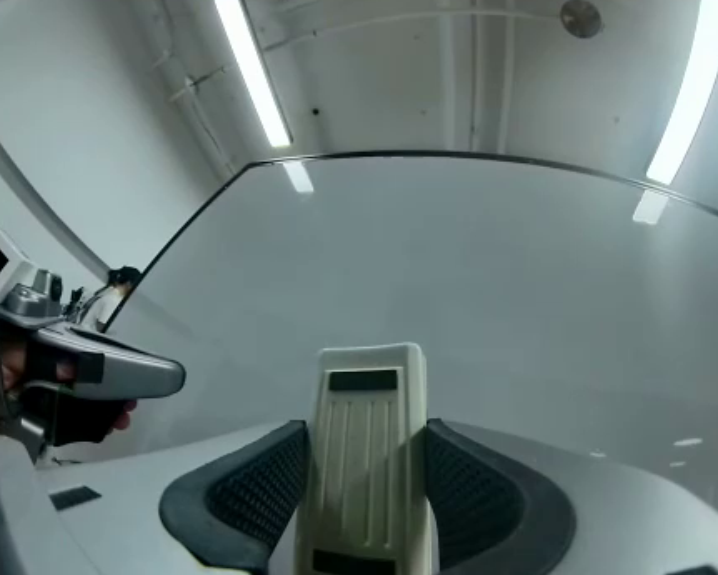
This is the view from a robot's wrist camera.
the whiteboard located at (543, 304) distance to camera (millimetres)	194
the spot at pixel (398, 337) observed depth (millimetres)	220
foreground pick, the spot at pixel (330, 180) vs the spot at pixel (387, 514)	spot at pixel (387, 514)
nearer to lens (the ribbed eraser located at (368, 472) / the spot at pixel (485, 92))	ribbed eraser located at (368, 472)
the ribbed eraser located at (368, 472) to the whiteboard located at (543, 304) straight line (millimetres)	206
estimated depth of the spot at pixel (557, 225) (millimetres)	231
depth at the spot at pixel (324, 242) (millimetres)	318
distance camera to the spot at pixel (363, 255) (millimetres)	286
